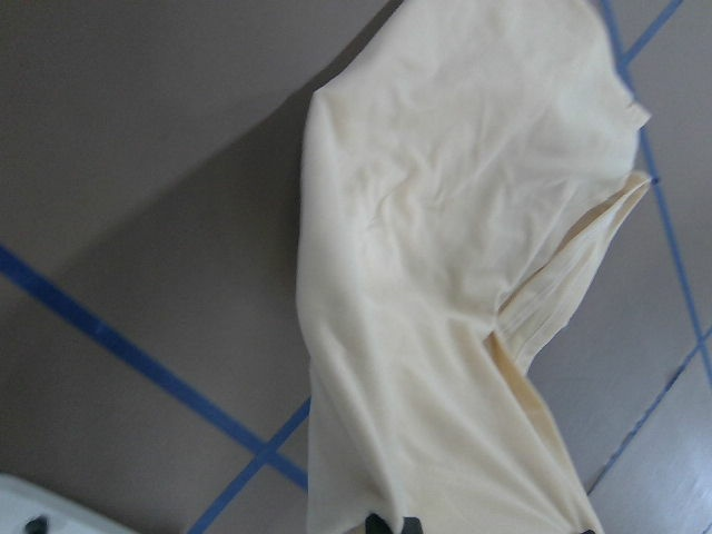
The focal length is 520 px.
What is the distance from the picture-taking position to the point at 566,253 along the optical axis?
41.9 centimetres

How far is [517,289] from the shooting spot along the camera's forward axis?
40.2 cm

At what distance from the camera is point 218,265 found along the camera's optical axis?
28.9 cm

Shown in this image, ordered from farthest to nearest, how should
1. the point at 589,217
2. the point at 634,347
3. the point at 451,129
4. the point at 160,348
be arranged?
the point at 634,347 > the point at 589,217 > the point at 451,129 > the point at 160,348

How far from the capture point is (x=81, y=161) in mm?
247

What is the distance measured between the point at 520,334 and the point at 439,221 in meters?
0.13

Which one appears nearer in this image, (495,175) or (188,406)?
(188,406)

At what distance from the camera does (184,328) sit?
0.29 m

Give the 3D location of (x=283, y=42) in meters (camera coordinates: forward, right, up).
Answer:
(0.289, -0.041, 0.127)

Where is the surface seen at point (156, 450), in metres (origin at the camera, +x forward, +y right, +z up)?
(0.295, -0.114, -0.103)

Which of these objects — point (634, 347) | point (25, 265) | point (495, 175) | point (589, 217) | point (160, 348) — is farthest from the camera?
point (634, 347)

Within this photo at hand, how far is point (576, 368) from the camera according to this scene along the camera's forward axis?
48.2 cm

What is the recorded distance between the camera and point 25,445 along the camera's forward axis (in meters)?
0.26

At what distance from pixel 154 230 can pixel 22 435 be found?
121mm

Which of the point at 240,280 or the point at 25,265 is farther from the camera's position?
the point at 240,280

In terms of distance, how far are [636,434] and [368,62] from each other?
1.646 feet

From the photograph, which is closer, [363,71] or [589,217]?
[363,71]

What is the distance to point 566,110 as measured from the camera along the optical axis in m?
0.39

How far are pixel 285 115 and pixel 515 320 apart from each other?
0.783 ft

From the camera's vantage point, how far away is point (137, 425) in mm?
286

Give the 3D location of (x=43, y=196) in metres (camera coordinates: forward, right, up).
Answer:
(0.242, -0.146, 0.035)

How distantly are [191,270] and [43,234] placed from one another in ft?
0.23

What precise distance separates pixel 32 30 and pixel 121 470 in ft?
0.74
